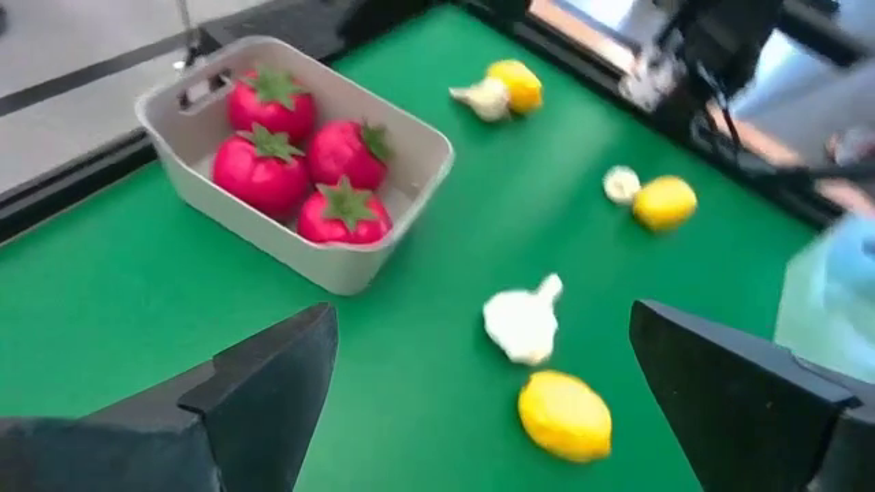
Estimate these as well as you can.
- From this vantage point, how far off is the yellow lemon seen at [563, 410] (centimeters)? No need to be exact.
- 30 cm
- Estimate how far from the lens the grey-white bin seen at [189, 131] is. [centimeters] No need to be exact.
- 34 cm
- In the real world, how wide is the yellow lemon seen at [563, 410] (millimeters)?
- 70 mm
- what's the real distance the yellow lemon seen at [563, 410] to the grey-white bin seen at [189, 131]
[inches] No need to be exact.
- 14 in
